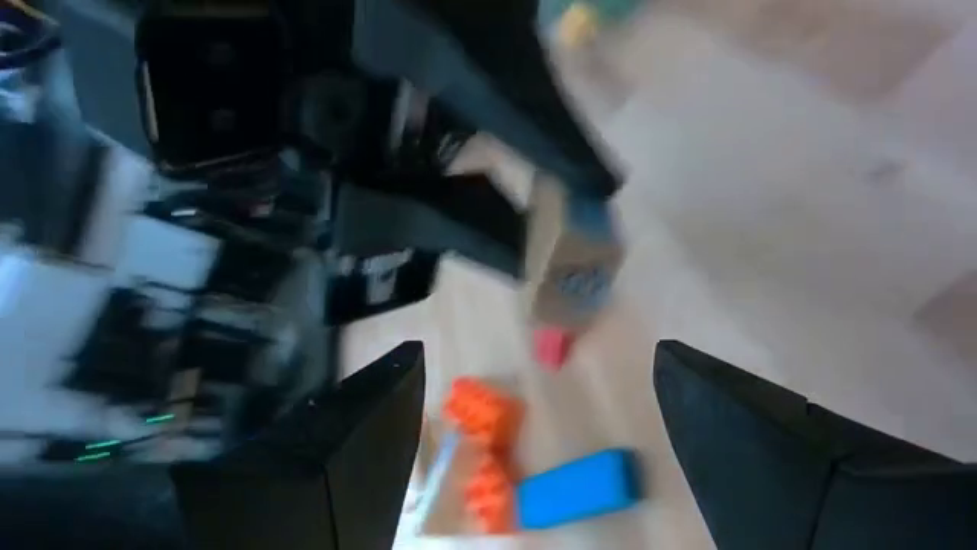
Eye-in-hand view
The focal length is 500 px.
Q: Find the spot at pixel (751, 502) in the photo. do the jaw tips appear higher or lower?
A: higher
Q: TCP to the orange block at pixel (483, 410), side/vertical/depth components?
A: left 0.017 m / down 0.135 m / forward 0.178 m
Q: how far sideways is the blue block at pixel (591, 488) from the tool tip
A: right 0.037 m
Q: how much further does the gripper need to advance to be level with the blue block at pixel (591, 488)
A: 0.091 m
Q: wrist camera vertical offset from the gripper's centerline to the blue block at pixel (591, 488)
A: down 0.119 m
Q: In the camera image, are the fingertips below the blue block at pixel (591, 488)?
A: no
